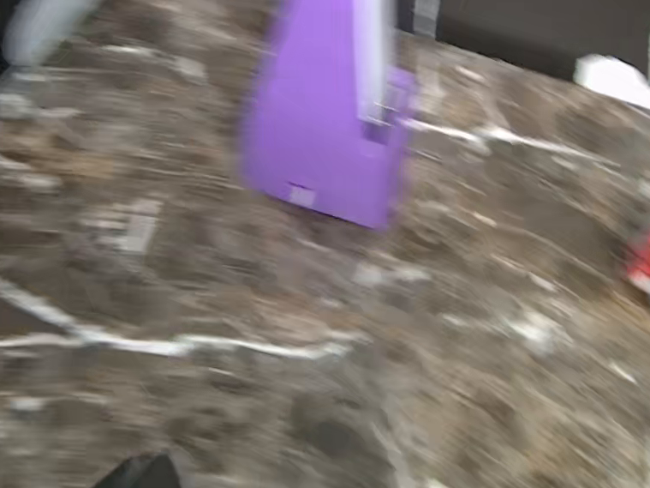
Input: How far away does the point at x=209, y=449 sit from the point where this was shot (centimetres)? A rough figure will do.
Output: 35cm
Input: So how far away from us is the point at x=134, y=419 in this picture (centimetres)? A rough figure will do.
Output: 36cm
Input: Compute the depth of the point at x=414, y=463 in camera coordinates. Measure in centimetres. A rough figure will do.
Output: 34cm
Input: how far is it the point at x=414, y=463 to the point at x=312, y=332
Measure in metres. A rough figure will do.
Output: 0.09m
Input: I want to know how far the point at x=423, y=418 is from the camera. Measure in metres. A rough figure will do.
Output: 0.35m
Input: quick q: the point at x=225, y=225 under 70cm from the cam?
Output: yes
